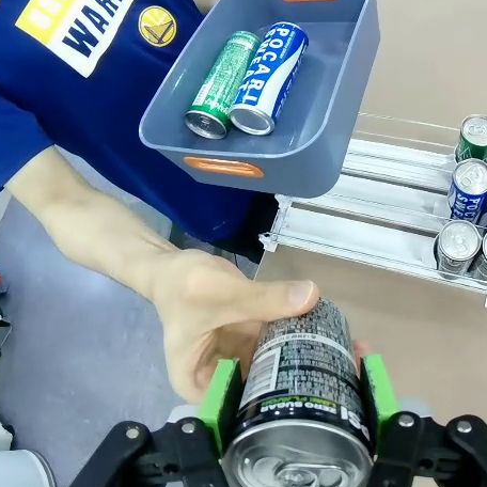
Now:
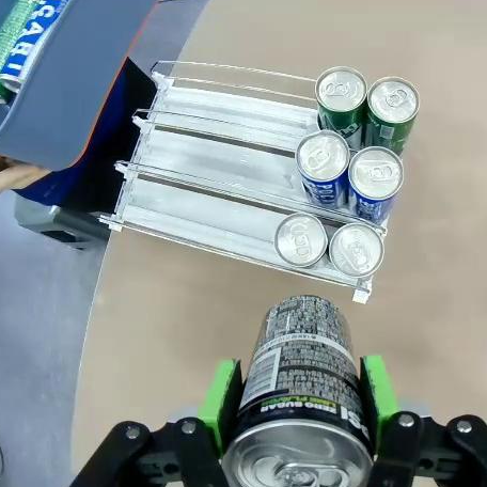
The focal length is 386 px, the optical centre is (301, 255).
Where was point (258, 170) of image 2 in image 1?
[401, 201]
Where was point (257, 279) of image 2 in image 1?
[404, 290]
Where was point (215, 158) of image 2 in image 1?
[362, 191]
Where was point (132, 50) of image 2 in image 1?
hidden
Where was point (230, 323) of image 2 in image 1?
[378, 329]
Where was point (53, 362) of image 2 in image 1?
[131, 406]
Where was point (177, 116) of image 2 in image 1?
hidden
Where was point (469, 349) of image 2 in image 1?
out of view
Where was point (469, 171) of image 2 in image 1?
out of view
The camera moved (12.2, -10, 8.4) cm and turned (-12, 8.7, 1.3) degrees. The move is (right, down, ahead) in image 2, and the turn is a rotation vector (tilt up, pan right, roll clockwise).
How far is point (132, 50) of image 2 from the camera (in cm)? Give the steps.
In image 1: hidden, so can't triangulate
Estimated depth ~ 160.6 cm
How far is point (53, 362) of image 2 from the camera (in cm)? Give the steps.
In image 1: (131, 406)
Lens distortion: too large to triangulate
Estimated depth ~ 146.8 cm
